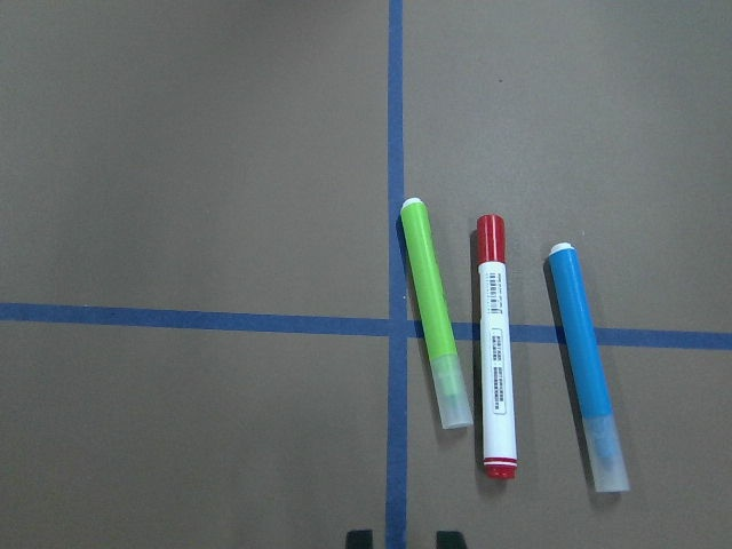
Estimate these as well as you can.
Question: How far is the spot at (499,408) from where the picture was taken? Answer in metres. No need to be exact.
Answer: 0.26 metres.

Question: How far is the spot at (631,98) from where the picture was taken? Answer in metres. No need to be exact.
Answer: 0.37 metres.

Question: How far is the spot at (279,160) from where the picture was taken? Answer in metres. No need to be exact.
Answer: 0.33 metres.

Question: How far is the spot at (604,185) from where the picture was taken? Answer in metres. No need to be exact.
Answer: 0.33 metres.

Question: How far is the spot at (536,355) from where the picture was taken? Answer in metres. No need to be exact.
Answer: 0.29 metres.

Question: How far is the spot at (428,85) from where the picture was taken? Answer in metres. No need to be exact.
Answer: 0.37 metres.

